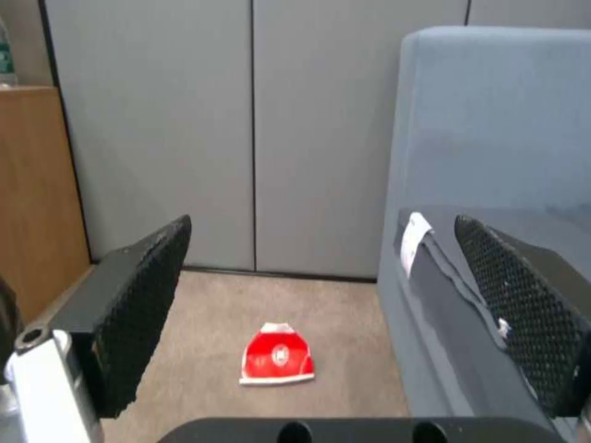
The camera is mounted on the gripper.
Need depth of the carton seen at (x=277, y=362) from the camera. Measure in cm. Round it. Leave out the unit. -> 70
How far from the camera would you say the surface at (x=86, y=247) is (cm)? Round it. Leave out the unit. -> 101
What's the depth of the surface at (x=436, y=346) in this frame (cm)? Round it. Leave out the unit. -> 47
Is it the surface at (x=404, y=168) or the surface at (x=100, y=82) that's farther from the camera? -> surface at (x=100, y=82)
